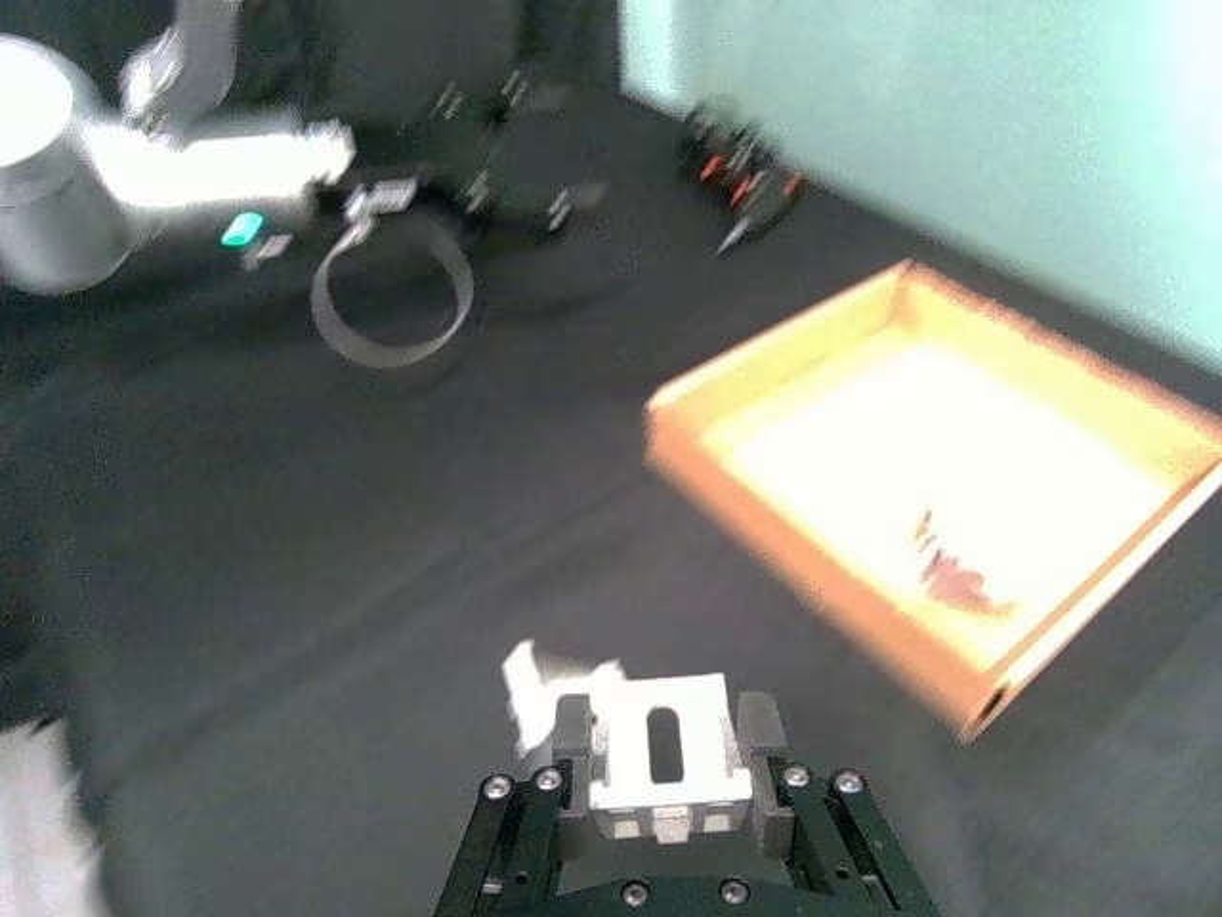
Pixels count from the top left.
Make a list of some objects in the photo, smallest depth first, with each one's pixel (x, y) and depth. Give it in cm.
wooden tray: [948, 478], 38.4 cm
black orange tool: [736, 161], 56.7 cm

